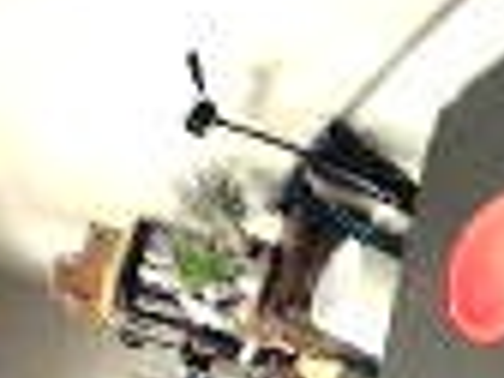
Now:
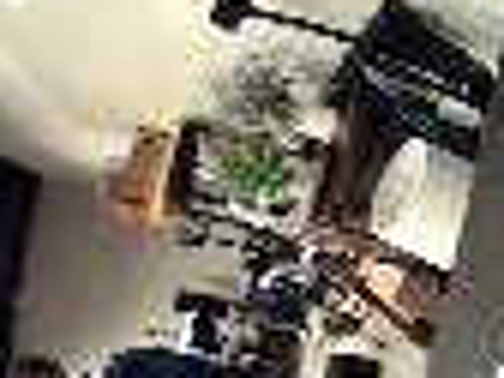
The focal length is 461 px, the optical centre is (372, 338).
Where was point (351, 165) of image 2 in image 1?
[294, 264]
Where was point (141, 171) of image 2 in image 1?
[91, 265]
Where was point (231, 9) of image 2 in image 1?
[201, 118]
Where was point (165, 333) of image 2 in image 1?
out of view
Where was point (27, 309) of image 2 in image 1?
out of view
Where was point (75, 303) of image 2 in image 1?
out of view
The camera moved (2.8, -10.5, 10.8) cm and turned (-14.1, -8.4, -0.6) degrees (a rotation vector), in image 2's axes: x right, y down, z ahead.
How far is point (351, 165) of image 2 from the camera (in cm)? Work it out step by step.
Match in image 1: (294, 264)
Lens distortion: too large to triangulate
Depth by eye ~ 136.9 cm
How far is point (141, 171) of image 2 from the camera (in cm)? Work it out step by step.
Match in image 1: (91, 265)
Lens distortion: too large to triangulate
Depth by eye ~ 213.3 cm
